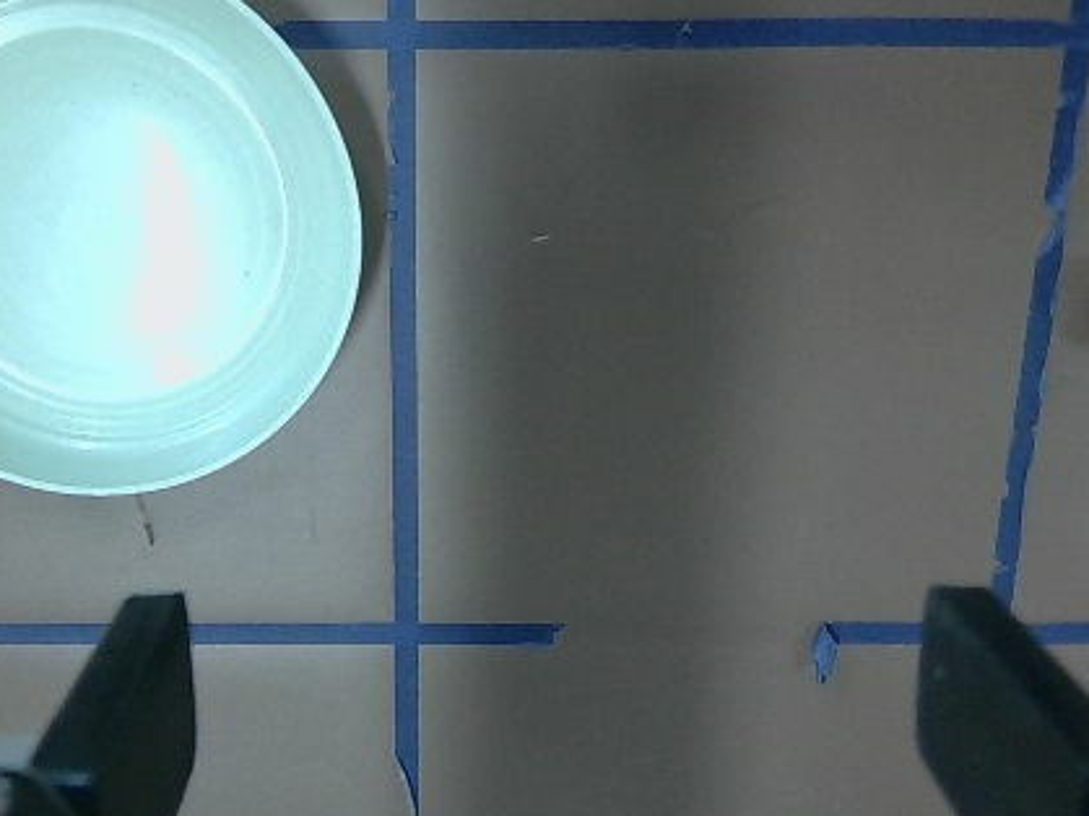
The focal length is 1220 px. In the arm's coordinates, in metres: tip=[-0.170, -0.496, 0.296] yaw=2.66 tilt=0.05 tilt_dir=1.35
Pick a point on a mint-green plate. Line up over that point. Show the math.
Mint-green plate: at (76, 193)
Where the gripper would land: (504, 229)
Gap right in the image ≈ -0.154 m
Gap up in the image ≈ 0.016 m
Image right, in the arm's axes = (cos(yaw), sin(yaw)) = (cos(2.66), sin(2.66)) = (-0.886, 0.463)
Image up, in the arm's axes = (-sin(yaw), cos(yaw)) = (-0.463, -0.886)
Move = gap right × image right + gap up × image up = -0.154 × (-0.886, 0.463) + 0.016 × (-0.463, -0.886) = (0.129, -0.085) m
New position = tip + move = (-0.170, -0.496) + (0.129, -0.085) = (-0.041, -0.581) m
Distance to move = √(0.129² + (-0.085)²) = 0.154 m
Already lined up (within 0.02 m)? 0.154 ≥ 0.02, so no
